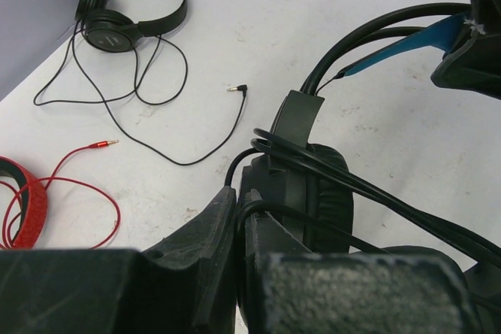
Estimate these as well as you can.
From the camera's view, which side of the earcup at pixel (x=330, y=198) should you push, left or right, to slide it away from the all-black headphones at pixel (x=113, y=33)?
Left.
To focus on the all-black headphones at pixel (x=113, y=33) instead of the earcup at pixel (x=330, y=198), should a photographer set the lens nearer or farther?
Farther.
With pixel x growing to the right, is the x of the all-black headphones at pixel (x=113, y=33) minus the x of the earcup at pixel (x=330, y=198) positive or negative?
Negative.
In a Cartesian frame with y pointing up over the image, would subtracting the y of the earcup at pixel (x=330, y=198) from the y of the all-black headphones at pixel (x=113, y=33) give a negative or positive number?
Positive.
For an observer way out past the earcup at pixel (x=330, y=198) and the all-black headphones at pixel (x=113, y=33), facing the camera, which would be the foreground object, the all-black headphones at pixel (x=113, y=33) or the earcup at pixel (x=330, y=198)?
The all-black headphones.
